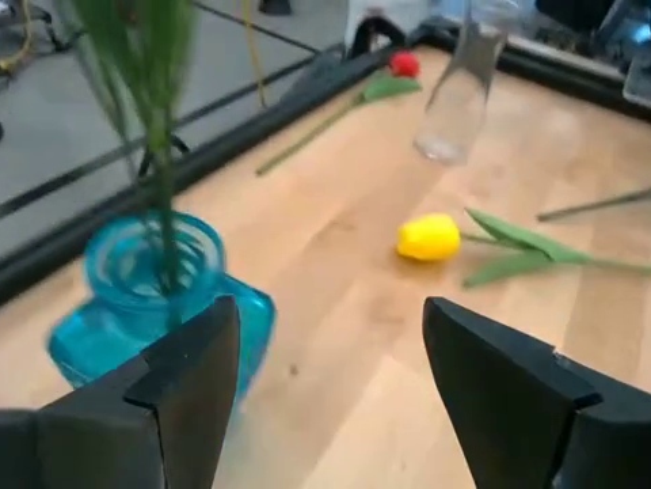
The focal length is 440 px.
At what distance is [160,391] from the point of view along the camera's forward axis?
61mm

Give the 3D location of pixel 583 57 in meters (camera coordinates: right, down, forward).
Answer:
(0.391, -0.284, 0.696)

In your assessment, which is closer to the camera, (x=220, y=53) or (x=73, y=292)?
(x=73, y=292)

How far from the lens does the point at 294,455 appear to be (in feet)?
0.750

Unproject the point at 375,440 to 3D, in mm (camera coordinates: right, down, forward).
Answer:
(27, 108, 242)

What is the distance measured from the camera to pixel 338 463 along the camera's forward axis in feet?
0.753

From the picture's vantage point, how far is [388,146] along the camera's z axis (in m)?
0.464

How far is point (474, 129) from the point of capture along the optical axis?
17.43 inches

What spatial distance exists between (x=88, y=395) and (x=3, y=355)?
236mm

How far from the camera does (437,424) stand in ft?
0.836

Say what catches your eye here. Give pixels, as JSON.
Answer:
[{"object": "blue glass vase", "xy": [149, 306]}, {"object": "clear glass vase", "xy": [457, 88]}]

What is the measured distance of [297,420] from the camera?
242 millimetres

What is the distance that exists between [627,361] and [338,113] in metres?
0.350

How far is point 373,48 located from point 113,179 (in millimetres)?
1362

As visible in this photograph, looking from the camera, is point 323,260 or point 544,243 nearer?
point 323,260

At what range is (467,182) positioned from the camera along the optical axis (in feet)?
1.434

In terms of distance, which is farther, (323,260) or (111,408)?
(323,260)

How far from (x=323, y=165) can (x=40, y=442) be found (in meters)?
0.398
